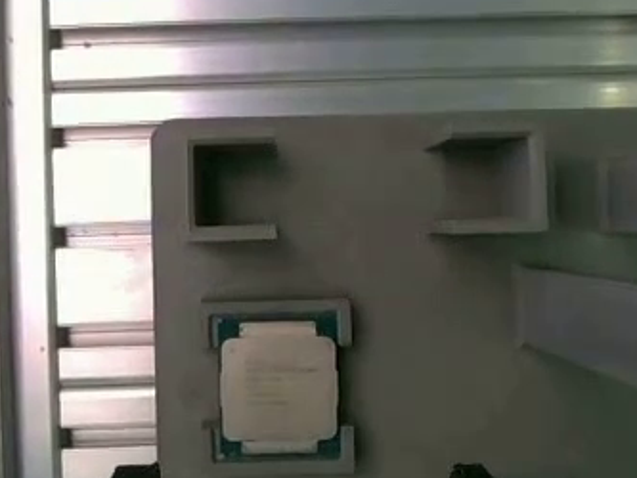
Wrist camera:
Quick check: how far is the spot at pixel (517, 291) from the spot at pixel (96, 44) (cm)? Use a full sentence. distance from the spot at pixel (517, 291) to the spot at pixel (96, 44) is roughly 19.5 cm
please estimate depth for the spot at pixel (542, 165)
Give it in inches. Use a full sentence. The spot at pixel (542, 165) is at a depth of 10.5 in.
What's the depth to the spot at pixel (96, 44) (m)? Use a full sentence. Looking through the camera, the spot at pixel (96, 44) is about 0.298 m away.
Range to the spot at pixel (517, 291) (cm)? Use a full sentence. The spot at pixel (517, 291) lies at roughly 30.7 cm from the camera.
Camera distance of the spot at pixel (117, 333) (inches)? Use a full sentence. The camera sees the spot at pixel (117, 333) at a depth of 11.9 in.
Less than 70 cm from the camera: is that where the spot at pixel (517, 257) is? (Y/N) Y.
